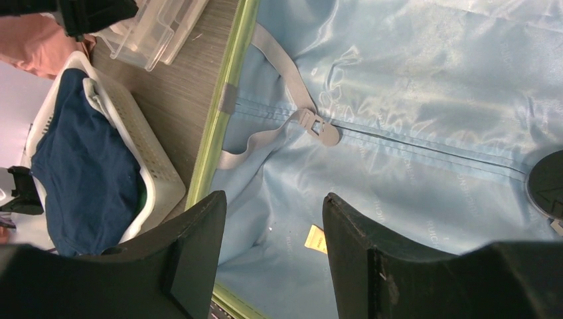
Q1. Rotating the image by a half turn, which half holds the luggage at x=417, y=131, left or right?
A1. left

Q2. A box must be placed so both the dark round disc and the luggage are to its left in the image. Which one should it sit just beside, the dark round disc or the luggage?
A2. the dark round disc

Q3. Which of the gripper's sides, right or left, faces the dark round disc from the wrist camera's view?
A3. right

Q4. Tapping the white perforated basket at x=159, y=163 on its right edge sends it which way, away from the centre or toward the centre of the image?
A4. away from the centre

